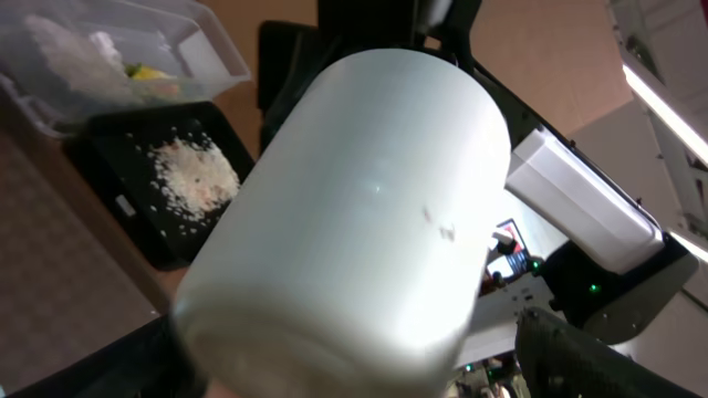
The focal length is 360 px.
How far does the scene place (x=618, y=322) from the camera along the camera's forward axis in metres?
0.333

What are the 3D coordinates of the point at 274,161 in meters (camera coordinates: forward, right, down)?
(0.086, -0.020, -0.009)

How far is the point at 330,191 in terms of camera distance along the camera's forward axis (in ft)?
0.245

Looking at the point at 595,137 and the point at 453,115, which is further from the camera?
the point at 595,137

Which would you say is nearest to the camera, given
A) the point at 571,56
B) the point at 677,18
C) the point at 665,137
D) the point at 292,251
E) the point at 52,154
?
the point at 292,251

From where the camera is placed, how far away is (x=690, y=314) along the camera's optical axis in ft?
11.411

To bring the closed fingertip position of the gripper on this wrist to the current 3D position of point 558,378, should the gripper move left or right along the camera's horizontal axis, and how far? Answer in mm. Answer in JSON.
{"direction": "right", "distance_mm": 46}

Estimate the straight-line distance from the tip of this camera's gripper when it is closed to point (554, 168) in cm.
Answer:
24.5

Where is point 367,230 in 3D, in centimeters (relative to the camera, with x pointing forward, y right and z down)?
(7.1, 0.2, 0.6)

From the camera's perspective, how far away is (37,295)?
0.282 m

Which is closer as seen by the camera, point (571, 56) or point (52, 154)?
point (52, 154)

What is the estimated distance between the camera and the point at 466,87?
0.334 ft

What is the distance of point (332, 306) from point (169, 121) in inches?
21.65

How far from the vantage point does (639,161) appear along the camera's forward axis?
349.8 centimetres

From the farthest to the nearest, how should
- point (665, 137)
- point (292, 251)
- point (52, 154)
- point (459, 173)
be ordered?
1. point (665, 137)
2. point (52, 154)
3. point (459, 173)
4. point (292, 251)

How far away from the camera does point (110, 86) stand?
1.353 ft

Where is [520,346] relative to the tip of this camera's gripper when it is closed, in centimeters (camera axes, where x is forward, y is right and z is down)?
(0.0, 4.5, 0.6)

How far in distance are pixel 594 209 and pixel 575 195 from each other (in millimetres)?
24

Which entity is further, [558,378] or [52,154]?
[52,154]

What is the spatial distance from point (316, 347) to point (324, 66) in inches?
4.75

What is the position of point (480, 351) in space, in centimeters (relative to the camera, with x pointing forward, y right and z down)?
(38.3, 13.2, 16.2)

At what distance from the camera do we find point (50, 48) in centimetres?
37.2

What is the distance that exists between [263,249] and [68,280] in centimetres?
33.8

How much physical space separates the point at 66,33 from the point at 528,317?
50.2 centimetres

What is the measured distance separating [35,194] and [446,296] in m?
0.387

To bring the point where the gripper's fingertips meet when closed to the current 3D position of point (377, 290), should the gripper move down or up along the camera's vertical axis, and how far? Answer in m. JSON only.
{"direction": "up", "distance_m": 0.017}

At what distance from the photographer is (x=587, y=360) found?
6.9 centimetres
